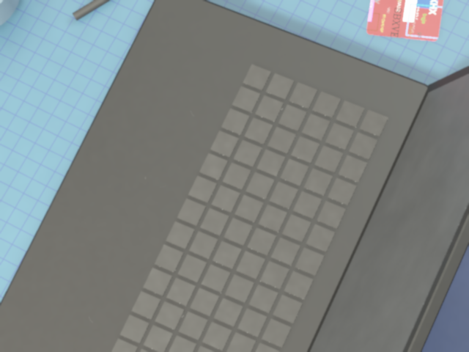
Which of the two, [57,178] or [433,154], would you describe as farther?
[57,178]

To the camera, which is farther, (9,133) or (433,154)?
(9,133)

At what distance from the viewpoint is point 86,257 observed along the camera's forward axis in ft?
4.07

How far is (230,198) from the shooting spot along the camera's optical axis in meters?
1.24

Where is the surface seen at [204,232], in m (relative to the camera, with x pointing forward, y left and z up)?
(1.236, 0.022, -0.041)

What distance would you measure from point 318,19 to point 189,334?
26.2 cm

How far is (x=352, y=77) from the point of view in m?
1.26

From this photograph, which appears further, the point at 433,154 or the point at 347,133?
the point at 347,133

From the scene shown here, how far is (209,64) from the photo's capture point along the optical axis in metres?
1.28

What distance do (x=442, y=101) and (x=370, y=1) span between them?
5.17 inches

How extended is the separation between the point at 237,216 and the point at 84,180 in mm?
119

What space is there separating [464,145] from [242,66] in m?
0.23

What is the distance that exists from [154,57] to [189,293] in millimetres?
187

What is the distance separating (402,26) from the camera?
4.194 feet

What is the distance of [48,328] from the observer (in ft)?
4.03

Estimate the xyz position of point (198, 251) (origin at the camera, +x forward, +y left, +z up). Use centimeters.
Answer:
(123.1, 2.6, -5.5)

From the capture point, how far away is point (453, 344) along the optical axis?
6.745 feet

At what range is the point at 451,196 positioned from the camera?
1069mm

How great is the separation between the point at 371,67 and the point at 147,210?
196mm

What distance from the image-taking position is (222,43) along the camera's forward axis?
4.203ft

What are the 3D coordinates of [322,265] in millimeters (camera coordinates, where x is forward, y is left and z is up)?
(1217, -63, -64)
